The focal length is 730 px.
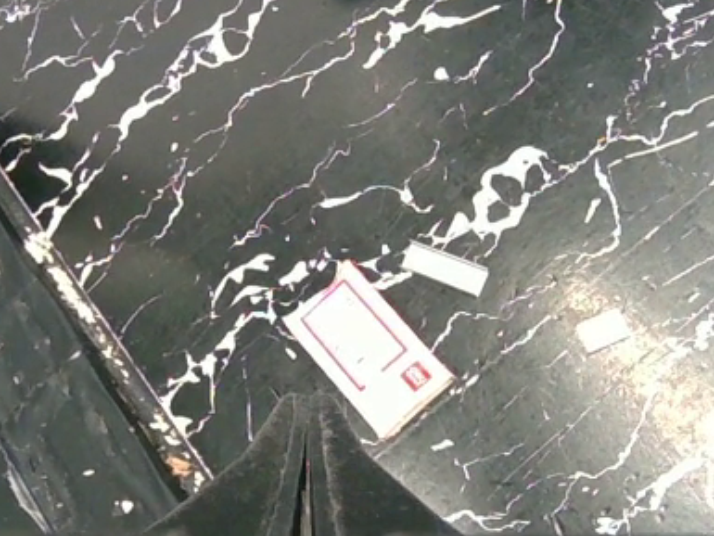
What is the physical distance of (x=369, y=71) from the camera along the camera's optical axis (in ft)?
1.13

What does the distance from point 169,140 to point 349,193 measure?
0.10 meters

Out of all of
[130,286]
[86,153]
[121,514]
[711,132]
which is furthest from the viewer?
[86,153]

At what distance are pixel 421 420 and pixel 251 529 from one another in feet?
0.76

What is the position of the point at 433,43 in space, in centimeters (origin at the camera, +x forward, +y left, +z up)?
(33.9, -3.4, 10.1)

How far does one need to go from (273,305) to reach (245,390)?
0.04 metres

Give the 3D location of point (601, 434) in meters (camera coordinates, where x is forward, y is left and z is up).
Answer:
(0.286, -0.096, -0.065)

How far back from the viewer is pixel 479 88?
32.9 centimetres

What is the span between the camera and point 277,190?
1.123 feet

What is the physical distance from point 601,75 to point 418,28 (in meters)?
0.08

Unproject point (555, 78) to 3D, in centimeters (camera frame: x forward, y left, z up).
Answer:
(32.2, -8.5, 8.1)

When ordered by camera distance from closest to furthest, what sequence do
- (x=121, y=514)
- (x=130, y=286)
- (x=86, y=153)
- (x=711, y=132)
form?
(x=711, y=132)
(x=121, y=514)
(x=130, y=286)
(x=86, y=153)

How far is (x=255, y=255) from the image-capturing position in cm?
33.8

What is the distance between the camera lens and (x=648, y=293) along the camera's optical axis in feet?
0.96

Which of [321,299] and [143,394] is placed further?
[143,394]

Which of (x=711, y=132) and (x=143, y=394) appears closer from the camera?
(x=711, y=132)

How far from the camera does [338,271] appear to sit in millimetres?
326

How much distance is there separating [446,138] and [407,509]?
0.848 ft

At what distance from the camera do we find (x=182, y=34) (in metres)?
0.37

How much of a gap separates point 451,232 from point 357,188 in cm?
4.8

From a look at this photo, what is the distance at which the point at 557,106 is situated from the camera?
0.32 metres

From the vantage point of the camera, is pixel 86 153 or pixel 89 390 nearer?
pixel 89 390

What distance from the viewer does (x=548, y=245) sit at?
30.8cm
